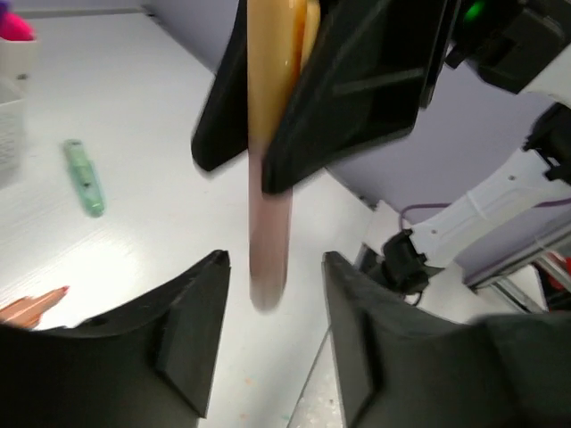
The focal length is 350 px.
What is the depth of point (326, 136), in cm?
11.1
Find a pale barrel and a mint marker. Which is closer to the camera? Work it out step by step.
Pale barrel: at (269, 236), depth ≈ 12.8 cm
Mint marker: at (83, 176), depth ≈ 44.4 cm
Compare the depths: 12.8 < 44.4
Closer to the camera: pale barrel
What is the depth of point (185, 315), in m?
0.092
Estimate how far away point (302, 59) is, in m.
0.095
